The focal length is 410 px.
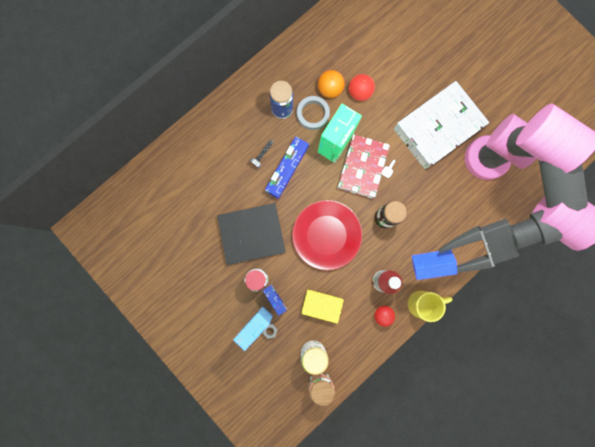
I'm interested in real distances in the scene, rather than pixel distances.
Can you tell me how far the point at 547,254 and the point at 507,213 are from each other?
2.948ft

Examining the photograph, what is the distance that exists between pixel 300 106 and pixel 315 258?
0.482m

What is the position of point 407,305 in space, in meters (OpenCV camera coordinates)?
(0.340, 0.253, 1.247)

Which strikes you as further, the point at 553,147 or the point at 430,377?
the point at 430,377

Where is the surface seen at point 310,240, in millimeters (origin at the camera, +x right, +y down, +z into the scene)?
(40, 52, 1261)

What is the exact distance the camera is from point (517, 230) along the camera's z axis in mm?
962

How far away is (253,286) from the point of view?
1154mm

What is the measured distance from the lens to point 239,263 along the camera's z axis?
4.114 feet

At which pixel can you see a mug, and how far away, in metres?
(427, 305), 1.244 metres

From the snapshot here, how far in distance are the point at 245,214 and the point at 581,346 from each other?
1.761 meters

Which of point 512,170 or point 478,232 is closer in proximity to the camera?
point 478,232

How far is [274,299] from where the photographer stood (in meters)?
1.172

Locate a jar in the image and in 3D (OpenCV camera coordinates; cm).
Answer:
(256, 279), at (-11.6, 16.0, 115.6)

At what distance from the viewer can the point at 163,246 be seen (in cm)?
125.6

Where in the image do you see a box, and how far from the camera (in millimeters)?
[253, 328], 1060 millimeters

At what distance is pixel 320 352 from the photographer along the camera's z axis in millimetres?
1122

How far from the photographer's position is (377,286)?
1181mm

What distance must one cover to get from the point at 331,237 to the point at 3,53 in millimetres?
1984

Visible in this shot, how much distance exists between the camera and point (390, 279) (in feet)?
3.633

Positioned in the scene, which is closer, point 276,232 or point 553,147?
point 553,147
